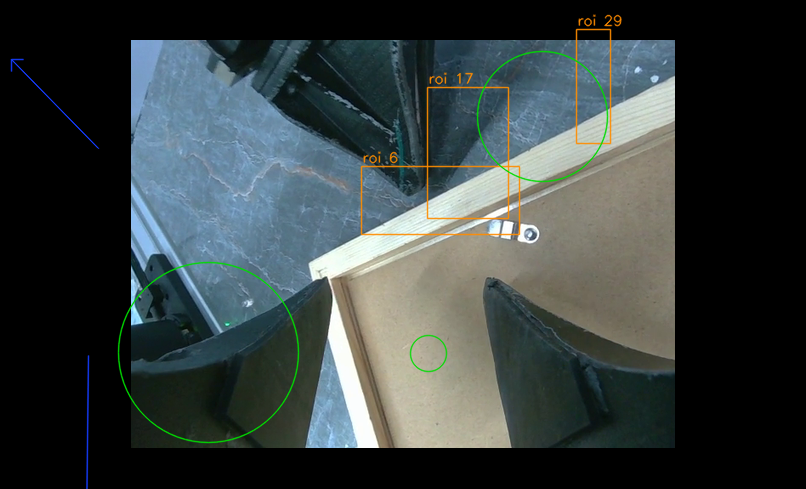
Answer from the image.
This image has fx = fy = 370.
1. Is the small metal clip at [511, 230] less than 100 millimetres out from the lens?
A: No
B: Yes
A
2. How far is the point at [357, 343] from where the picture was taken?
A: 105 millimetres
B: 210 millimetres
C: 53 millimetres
B
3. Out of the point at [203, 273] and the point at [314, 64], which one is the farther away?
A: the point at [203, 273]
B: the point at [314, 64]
A
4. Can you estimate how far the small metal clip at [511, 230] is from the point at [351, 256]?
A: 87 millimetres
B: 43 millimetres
A
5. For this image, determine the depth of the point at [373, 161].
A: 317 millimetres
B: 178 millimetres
B
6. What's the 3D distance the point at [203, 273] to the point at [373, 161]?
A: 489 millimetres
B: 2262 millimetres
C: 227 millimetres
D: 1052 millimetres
C
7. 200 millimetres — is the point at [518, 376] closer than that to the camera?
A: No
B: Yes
B
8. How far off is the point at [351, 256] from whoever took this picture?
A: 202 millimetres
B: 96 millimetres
A
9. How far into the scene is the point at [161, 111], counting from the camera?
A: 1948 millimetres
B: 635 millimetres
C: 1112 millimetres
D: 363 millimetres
D
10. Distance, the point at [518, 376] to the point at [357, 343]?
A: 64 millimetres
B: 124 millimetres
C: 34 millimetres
B
